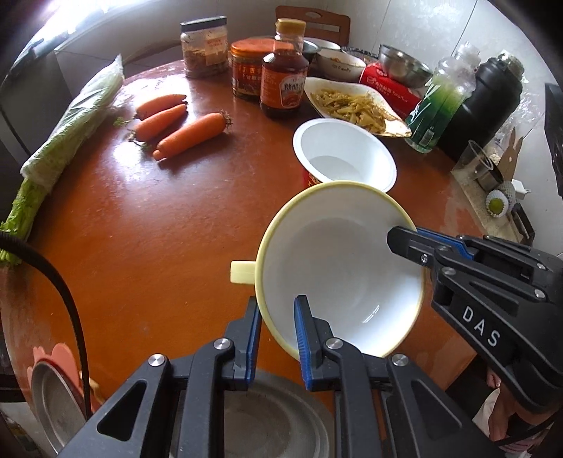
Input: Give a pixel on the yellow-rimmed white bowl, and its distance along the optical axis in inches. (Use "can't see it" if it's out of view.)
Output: column 338, row 275, 6.0 inches
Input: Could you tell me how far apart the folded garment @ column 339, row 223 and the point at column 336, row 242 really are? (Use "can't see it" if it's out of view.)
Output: can't see it
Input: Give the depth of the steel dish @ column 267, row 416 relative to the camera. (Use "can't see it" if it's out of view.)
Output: 5.6 inches
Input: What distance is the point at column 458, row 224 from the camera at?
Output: 9.7 inches
